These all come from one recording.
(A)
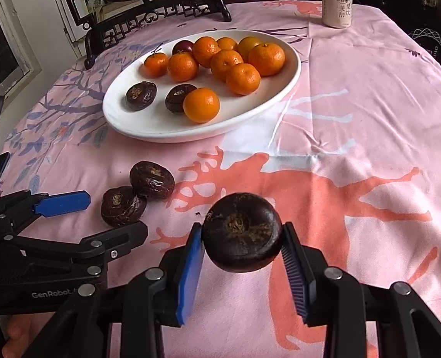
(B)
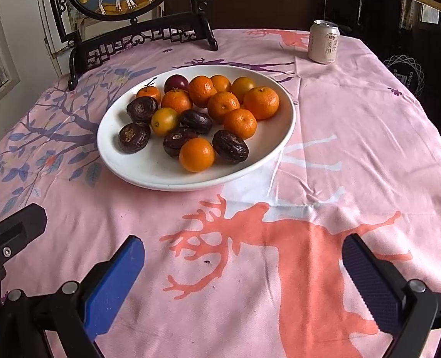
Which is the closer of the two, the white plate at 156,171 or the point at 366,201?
Going with the point at 366,201.

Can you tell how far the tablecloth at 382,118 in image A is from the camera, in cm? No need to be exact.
Roughly 20 cm from the viewpoint.

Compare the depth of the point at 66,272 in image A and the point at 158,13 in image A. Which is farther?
Farther: the point at 158,13 in image A

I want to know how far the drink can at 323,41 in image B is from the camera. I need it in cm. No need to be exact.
Maybe 39 cm.

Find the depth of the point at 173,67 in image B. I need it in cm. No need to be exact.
Close to 45 cm.

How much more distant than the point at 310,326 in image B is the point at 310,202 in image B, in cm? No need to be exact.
That's about 7 cm.

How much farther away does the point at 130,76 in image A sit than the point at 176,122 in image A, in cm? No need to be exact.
Close to 6 cm.

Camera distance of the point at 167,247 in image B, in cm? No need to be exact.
21 cm from the camera.

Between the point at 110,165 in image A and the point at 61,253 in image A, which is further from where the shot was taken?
It would be the point at 110,165 in image A.

